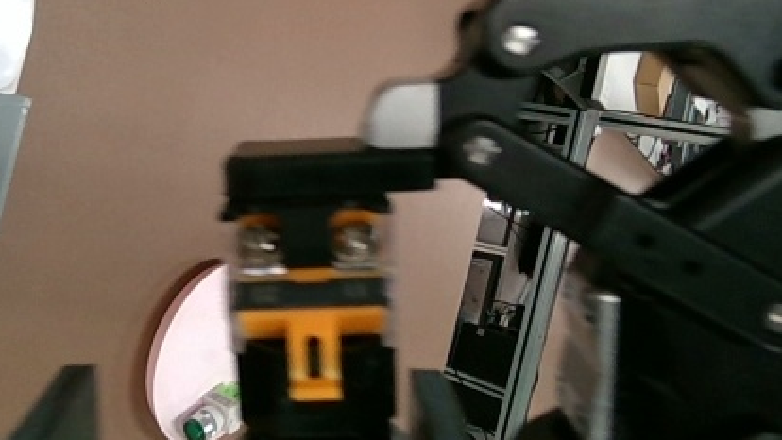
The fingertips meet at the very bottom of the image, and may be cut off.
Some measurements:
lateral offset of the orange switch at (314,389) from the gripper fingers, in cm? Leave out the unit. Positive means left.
-1.4
